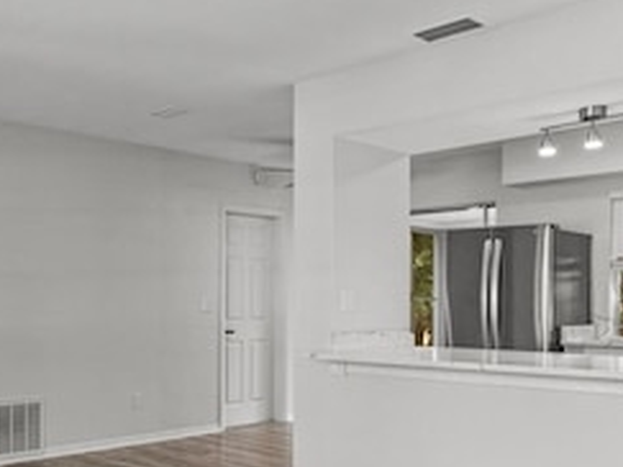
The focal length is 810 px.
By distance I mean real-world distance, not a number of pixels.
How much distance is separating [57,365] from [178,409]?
4.51 feet

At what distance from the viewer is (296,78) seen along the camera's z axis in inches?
196

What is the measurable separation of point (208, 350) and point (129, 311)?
101 cm

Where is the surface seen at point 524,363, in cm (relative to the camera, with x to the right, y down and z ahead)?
(103, 67, 438)

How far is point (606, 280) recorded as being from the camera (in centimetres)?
649

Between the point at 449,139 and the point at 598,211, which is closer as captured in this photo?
the point at 449,139

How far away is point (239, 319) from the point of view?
7787 millimetres

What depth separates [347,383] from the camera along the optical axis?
15.5ft

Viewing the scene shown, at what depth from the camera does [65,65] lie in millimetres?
4527

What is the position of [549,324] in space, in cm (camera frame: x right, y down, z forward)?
(157, 65, 605)

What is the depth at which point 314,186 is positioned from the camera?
4.91 meters

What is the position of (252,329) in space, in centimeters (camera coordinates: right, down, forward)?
(-59, 94, 792)

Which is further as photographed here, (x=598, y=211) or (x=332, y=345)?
(x=598, y=211)

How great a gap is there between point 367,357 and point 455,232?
2116 millimetres

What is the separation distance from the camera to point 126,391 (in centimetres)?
652

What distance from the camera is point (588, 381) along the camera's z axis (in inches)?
155

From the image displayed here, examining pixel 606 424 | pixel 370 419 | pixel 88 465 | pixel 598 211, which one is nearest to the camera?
pixel 606 424

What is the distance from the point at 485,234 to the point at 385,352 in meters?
1.79

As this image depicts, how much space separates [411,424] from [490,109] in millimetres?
1638

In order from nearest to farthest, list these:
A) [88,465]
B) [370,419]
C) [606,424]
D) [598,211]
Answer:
1. [606,424]
2. [370,419]
3. [88,465]
4. [598,211]

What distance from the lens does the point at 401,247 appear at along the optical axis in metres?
5.39

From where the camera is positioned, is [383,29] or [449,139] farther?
[449,139]

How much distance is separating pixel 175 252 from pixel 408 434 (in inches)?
128
